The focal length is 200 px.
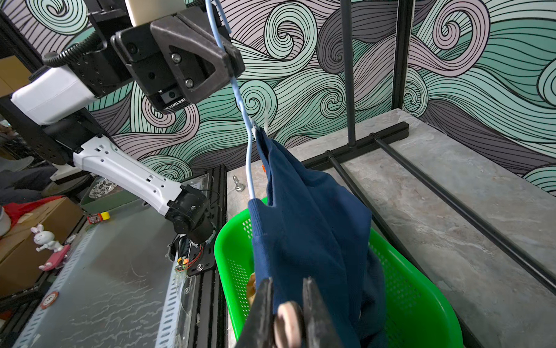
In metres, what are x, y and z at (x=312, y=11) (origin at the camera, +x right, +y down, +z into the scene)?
(0.102, -0.435, 0.582)

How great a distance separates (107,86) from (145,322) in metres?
0.440

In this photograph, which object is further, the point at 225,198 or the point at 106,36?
the point at 225,198

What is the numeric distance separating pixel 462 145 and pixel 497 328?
0.442m

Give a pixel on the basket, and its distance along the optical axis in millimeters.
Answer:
(423, 311), 288 millimeters

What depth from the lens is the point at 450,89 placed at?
22.78 inches

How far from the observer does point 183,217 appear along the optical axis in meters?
0.468

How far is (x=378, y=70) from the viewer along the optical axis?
713 millimetres

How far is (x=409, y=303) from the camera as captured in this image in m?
0.311

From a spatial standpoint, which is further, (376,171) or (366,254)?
(376,171)

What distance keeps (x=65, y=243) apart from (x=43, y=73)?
25.61 inches

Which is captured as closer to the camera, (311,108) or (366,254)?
(366,254)

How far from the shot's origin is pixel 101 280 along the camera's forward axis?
56.0 centimetres

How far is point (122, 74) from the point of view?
0.858 feet

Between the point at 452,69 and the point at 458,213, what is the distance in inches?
15.21

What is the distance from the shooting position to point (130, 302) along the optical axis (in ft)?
1.612

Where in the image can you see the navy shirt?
(309, 219)

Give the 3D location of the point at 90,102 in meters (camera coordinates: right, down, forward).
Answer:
(-0.283, -0.101, 0.320)

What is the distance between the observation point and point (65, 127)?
39.4 centimetres
